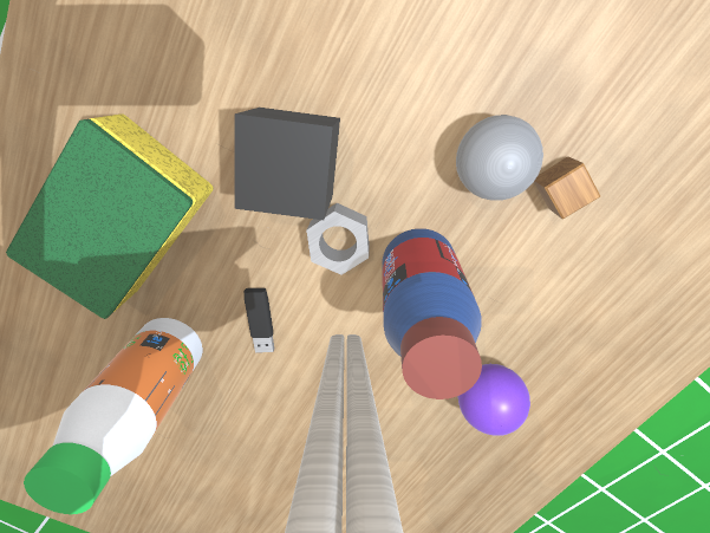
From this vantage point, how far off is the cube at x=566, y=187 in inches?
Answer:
8.2 in
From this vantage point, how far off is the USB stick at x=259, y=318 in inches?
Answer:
10.4 in
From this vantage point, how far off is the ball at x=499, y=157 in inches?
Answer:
7.3 in
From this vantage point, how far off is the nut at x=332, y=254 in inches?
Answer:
9.5 in
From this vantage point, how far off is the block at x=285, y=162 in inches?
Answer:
7.4 in
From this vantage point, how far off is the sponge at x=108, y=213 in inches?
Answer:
8.3 in
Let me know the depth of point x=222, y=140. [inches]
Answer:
8.9 in
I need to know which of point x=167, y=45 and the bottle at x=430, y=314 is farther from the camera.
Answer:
point x=167, y=45
